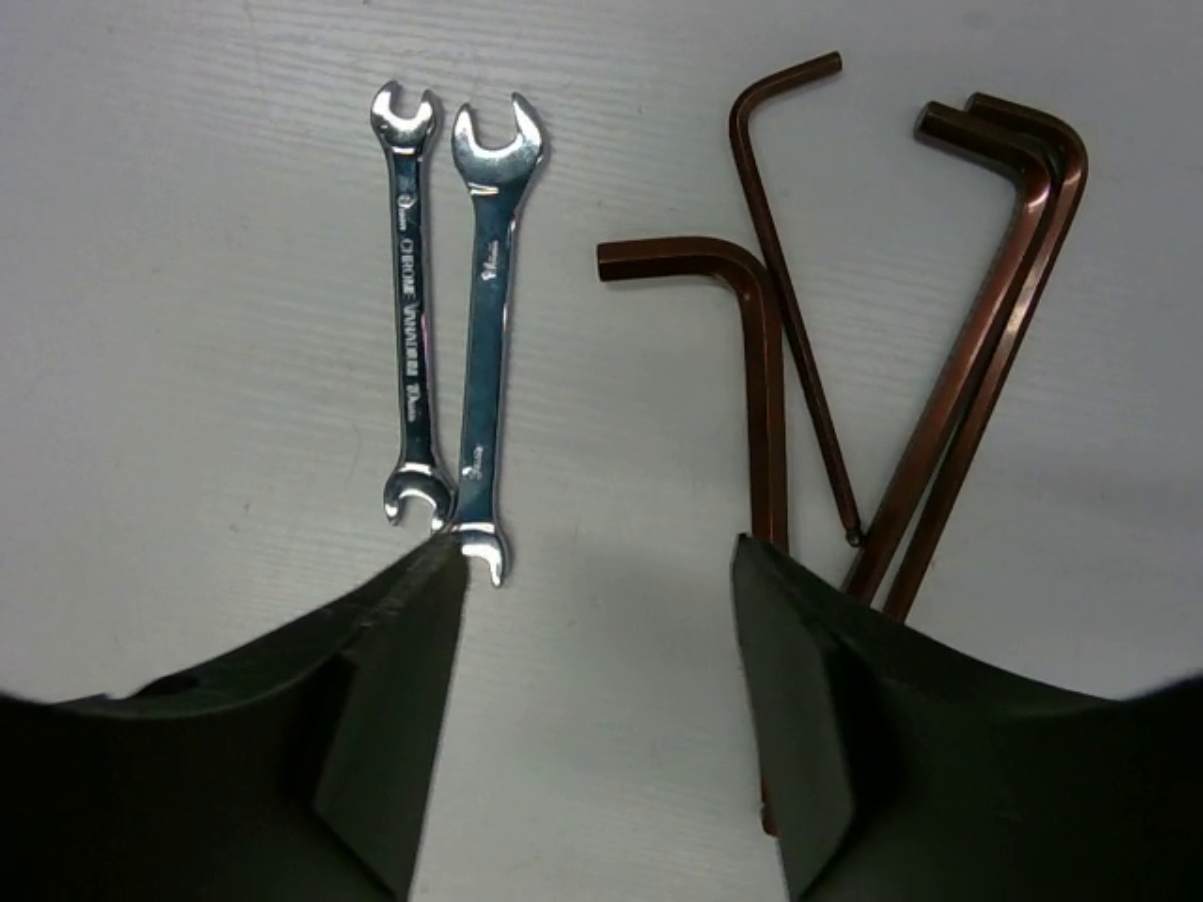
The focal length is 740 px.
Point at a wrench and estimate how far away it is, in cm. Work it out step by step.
Pixel: (499, 173)
Edge pixels: (495, 585), (498, 149)
Apparent span = sqrt((498 - 495)^2 + (585 - 149)^2) = 436 px
Real span: about 12.0 cm
Depth = focal length * real span / apparent span = 740 * 12.0 / 436 = 20.4 cm
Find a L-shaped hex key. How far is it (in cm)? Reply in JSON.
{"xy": [942, 126], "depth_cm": 18.1}
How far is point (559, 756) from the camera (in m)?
0.227
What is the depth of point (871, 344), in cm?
19.6
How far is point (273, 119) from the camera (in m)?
0.196
